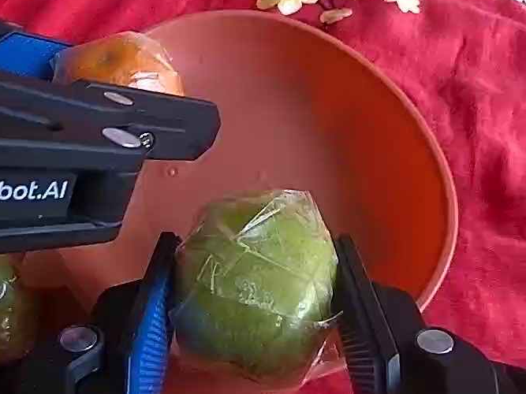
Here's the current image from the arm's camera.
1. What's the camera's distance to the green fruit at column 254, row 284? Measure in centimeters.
roughly 9.3 cm
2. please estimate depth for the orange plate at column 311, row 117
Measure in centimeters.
roughly 19.8 cm
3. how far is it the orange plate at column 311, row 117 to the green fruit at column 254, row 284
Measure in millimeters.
roughly 113 mm
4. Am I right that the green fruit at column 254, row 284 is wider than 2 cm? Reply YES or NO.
YES
